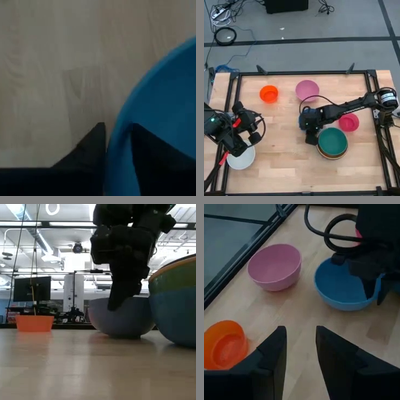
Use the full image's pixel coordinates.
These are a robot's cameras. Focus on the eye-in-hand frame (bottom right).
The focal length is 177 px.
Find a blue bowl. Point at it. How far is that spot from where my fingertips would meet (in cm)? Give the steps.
Where the fingertips would meet: at (302, 334), depth ~ 11.0 cm
Blue bowl: at (342, 286), depth ~ 43.8 cm
Forward = object depth - fingertip depth = 43.8 - 11.0 = 32.8 cm
Right of the fingertips ~ 13.0 cm
Down from the fingertips ~ -6.4 cm
Straight-line distance = sqrt(forward**2 + right**2 + down**2) = sqrt(32.8**2 + 13.0**2 + (-6.4)**2) = 35.9 cm
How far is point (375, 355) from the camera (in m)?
0.35
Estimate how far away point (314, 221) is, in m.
0.66
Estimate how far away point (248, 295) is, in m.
0.52
